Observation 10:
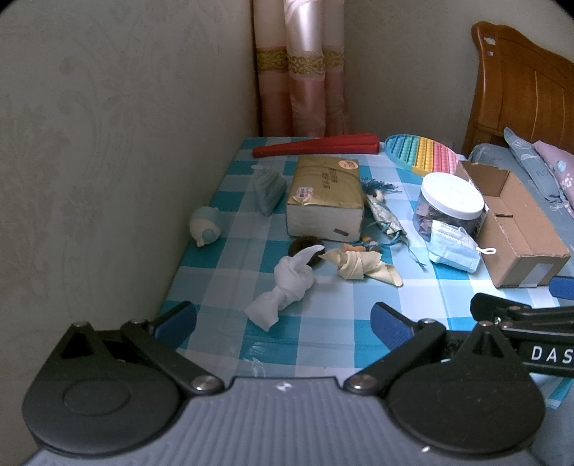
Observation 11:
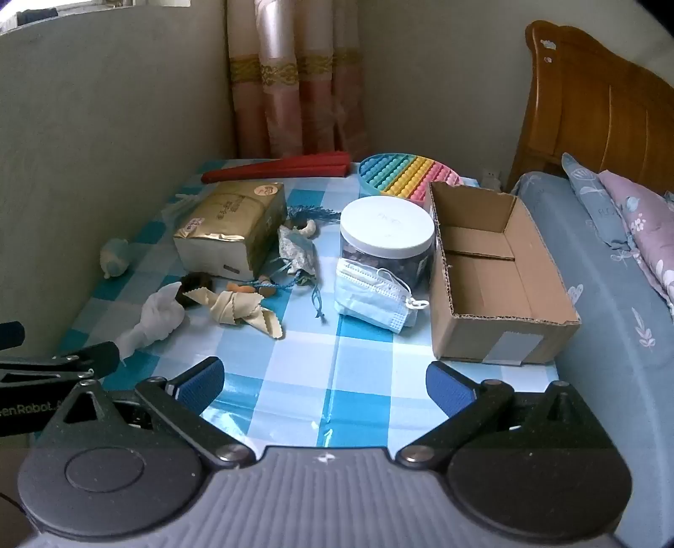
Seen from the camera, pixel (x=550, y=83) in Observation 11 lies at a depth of 69.0cm.
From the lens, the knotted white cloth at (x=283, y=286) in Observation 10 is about 26.5cm away.
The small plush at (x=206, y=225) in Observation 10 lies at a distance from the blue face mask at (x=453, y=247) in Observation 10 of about 31.2cm.
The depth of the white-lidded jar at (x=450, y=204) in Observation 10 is 28.8cm.
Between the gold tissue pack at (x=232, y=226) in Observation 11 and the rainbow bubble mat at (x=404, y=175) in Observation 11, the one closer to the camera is the gold tissue pack.
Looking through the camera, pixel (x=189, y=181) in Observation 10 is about 34.8cm away.
